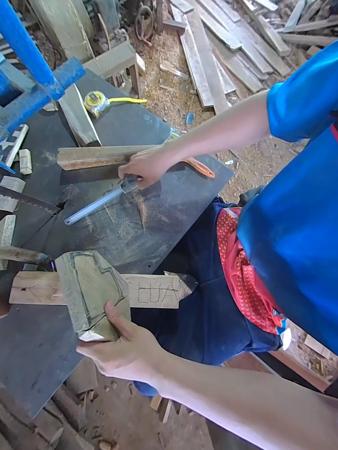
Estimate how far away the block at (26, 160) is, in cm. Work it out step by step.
Opposite edges: (24, 148), (26, 175)
Real size ≈ 8.0 cm
Apparent size = √((26 - 24)² + (175 - 148)²) = 27 px
Focal length ≈ 170 px
Depth = focal length × real size / apparent size = 170 × 8.0 / 27 = 50.4 cm
